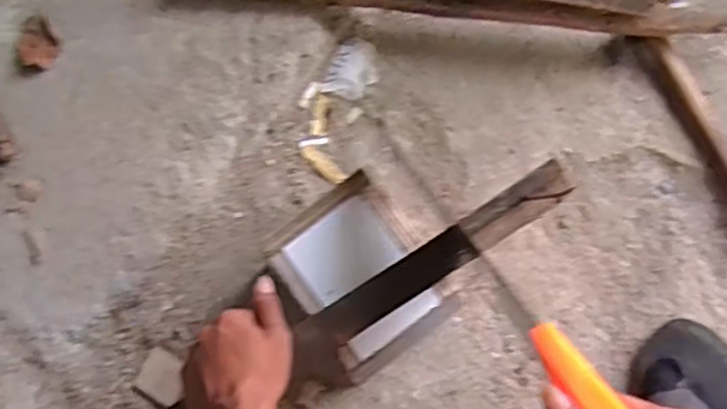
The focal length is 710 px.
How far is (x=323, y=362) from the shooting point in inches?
24.80

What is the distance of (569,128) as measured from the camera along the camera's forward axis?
2.520 ft

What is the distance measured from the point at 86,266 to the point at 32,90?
202mm

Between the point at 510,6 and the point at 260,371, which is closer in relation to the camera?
the point at 260,371

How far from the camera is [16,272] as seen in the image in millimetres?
696

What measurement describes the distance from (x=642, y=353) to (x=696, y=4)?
0.388 metres

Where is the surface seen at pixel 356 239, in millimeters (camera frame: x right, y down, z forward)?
(-6, 31, 644)

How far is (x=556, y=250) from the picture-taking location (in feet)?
2.461

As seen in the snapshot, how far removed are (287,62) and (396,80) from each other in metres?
0.121

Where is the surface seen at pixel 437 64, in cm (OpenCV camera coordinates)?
(8.2, -15.8, 80.2)

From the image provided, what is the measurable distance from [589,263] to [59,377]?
0.552 meters

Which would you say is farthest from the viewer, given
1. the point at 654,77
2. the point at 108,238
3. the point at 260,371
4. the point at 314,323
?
the point at 654,77

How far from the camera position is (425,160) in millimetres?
755

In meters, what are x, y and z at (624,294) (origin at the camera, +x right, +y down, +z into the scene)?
(0.269, 0.093, 0.742)

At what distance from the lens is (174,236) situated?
73.2 centimetres

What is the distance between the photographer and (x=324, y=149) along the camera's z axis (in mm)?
765

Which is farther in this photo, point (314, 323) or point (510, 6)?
point (510, 6)

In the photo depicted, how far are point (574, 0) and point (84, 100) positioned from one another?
1.700 feet

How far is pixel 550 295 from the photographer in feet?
2.422

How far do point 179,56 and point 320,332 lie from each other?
0.340 meters

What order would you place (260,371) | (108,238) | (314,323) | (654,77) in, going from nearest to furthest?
(260,371) < (314,323) < (108,238) < (654,77)

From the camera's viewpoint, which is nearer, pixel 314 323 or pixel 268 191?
pixel 314 323

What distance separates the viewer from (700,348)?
0.702 meters
